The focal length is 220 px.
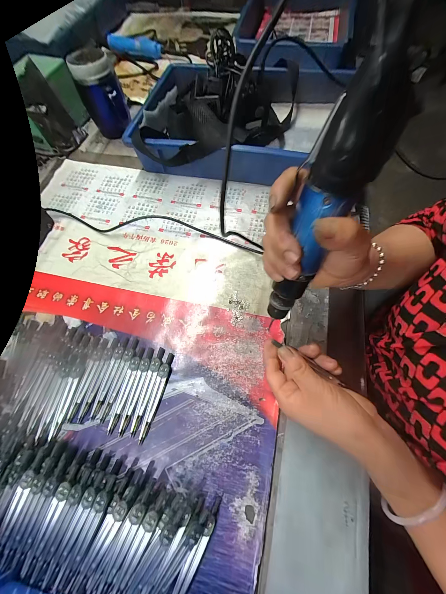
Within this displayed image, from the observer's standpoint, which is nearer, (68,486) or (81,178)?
(68,486)

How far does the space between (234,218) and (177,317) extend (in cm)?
21.0

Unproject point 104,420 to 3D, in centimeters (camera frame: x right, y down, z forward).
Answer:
(-15.8, 16.4, 29.5)

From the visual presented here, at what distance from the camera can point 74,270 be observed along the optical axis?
38.8 cm

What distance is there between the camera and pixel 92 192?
0.457m

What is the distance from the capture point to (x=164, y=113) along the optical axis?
468 mm

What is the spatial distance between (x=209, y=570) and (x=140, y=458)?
5.11 inches

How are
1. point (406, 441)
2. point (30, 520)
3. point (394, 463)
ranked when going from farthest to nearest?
point (30, 520), point (406, 441), point (394, 463)

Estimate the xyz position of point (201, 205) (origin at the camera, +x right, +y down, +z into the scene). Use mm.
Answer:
(-42, -179, 434)

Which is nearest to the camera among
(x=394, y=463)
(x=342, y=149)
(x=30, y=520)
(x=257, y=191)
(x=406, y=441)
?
(x=342, y=149)

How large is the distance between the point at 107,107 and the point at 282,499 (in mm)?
716

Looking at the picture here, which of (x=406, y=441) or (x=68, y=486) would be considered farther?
(x=68, y=486)

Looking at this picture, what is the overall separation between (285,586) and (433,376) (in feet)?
0.799

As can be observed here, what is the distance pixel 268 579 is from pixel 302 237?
1.099 ft

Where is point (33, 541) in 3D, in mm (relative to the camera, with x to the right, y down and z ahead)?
(-204, 262, 238)

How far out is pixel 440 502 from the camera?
19.3cm

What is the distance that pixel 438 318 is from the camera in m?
0.201

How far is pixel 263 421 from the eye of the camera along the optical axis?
0.926 ft

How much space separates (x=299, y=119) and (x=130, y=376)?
63.2 cm

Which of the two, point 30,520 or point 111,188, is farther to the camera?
point 111,188

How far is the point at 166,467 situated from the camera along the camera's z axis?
270 millimetres

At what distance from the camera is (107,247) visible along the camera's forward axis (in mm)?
404

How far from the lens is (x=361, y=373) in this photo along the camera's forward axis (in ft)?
1.230
